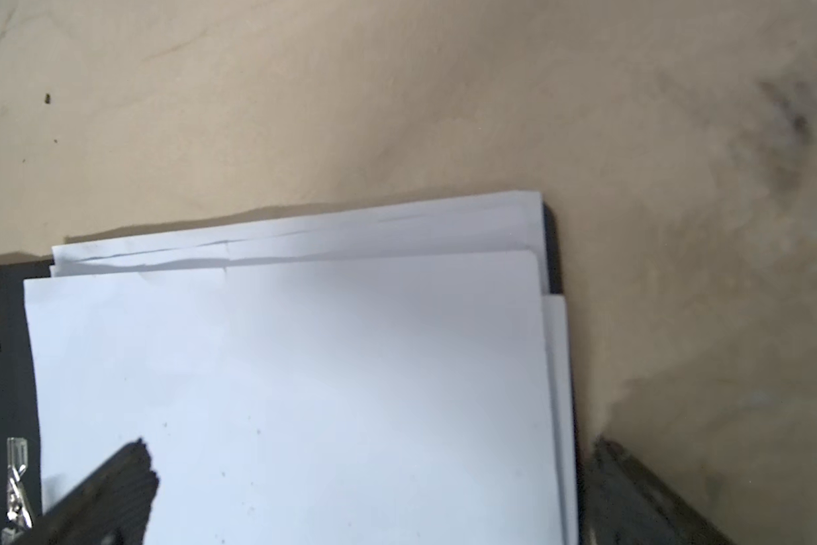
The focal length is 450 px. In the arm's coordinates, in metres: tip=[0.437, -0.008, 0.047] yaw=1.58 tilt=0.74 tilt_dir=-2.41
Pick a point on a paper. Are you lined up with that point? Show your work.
Paper: at (336, 395)
Going straight down, the gripper lands at: (419, 431)
Gap right in the picture ≈ -0.026 m
Gap up in the picture ≈ 0.005 m
Picture right, in the arm's axes = (cos(yaw), sin(yaw)) = (cos(1.58), sin(1.58)) = (-0.009, 1.000)
Picture up, in the arm's axes = (-sin(yaw), cos(yaw)) = (-1.000, -0.009)
Move = gap right × picture right + gap up × picture up = -0.026 × (-0.009, 1.000) + 0.005 × (-1.000, -0.009) = (-0.005, -0.026) m
New position = tip + move = (0.437, -0.008) + (-0.005, -0.026) = (0.432, -0.034) m
Distance to move = √((-0.005)² + (-0.026)²) = 0.026 m
Lined up (within 0.02 m)? 0.026 ≥ 0.02, so no
